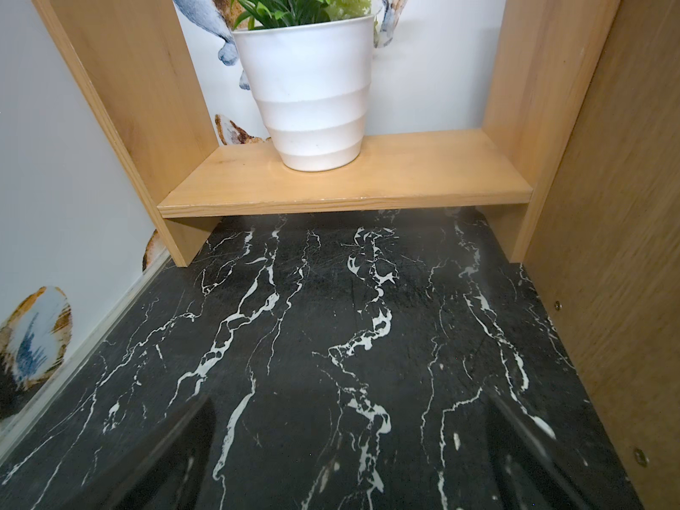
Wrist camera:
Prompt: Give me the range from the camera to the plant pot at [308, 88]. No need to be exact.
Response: 24 cm

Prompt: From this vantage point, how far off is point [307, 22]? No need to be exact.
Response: 24 cm

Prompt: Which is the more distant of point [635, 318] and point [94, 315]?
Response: point [94, 315]

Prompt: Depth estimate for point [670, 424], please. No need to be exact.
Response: 13 cm

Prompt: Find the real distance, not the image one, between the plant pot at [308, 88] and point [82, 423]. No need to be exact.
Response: 29 cm

